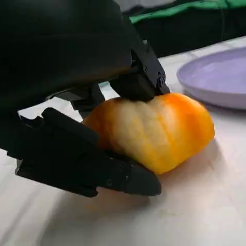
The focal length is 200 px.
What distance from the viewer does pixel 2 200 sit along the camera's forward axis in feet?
0.542

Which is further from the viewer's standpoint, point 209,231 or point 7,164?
point 7,164

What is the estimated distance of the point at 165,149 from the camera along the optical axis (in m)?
0.116

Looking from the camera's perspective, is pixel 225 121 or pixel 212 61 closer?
pixel 225 121

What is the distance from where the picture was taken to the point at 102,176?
9.8 centimetres

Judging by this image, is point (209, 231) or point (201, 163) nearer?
point (209, 231)

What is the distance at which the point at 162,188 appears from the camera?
135 millimetres

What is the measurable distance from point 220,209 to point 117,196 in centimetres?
6.6

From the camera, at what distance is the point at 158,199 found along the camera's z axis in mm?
128

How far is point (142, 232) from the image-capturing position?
111 mm

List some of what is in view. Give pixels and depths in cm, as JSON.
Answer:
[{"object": "bread", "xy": [158, 130], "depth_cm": 11.8}, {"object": "plate", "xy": [245, 77], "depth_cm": 25.6}]

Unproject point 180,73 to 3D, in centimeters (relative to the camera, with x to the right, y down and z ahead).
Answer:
(7.4, -6.3, 25.6)

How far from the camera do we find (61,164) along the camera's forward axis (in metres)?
0.088

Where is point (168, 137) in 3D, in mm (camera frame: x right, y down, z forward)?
(27, 9, 117)

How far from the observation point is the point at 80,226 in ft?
0.409

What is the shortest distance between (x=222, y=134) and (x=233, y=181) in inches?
2.25

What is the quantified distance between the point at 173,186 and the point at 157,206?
19 millimetres

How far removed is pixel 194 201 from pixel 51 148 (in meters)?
0.089
